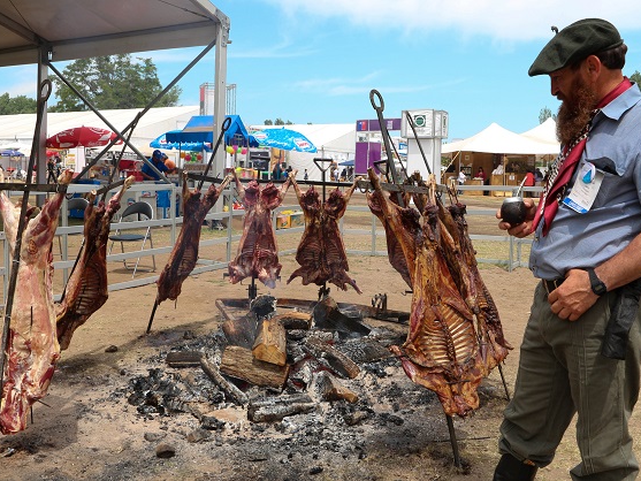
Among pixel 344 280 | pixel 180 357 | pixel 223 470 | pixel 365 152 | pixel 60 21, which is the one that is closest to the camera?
pixel 223 470

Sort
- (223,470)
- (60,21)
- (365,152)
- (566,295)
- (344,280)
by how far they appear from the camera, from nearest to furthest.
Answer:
(566,295), (223,470), (344,280), (60,21), (365,152)

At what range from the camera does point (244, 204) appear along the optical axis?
260 inches

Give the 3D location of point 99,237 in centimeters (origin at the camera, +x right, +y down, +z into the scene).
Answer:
(-156, -2, 471)

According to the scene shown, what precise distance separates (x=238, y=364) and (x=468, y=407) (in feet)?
6.42

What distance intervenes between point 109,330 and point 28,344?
281 centimetres

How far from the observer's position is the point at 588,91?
2.55 m

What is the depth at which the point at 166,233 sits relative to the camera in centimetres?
1553

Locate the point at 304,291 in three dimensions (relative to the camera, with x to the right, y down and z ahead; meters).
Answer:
(-0.22, 0.72, 9.28)

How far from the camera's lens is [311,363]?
5.30 metres

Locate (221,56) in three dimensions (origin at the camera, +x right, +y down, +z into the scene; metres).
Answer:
(-1.74, -3.24, 11.70)

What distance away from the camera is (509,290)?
31.5 feet

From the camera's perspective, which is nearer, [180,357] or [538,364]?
[538,364]

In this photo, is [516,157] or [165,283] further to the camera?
[516,157]

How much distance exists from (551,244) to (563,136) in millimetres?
475

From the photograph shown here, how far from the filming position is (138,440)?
418 centimetres

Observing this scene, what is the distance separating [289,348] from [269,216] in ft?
4.89

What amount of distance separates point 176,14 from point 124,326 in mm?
6400

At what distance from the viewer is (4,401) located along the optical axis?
3914 millimetres

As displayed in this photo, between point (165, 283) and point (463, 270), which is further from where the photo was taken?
point (165, 283)

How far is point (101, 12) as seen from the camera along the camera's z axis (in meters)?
11.4

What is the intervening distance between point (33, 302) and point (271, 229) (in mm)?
2888

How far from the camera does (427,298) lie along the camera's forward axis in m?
3.87
